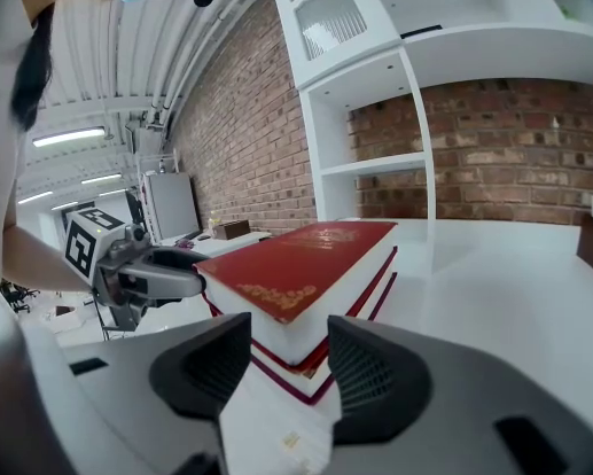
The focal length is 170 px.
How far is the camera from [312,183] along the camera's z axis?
83.8 cm

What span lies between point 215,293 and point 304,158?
2.662 ft

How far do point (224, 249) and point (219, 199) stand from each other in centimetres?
91.3

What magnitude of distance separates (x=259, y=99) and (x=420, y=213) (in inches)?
42.76

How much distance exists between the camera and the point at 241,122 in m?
1.067

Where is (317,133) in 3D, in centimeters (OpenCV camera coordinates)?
(5.8, -28.4, 42.9)

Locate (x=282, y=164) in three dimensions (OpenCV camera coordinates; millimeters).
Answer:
(-77, -414, 936)

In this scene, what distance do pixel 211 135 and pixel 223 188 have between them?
542mm

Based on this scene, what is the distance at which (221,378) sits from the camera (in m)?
0.065

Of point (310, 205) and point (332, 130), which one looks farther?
point (310, 205)

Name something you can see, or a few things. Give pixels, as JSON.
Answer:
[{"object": "book", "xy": [311, 261]}]

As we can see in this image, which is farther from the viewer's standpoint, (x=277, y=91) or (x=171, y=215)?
(x=171, y=215)

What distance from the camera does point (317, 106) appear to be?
16.65 inches

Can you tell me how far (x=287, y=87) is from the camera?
747mm

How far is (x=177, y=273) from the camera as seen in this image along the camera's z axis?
0.168 metres

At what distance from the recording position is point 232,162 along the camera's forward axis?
1.272 metres

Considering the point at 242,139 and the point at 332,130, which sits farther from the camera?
the point at 242,139

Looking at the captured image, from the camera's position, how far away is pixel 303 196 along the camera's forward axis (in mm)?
902
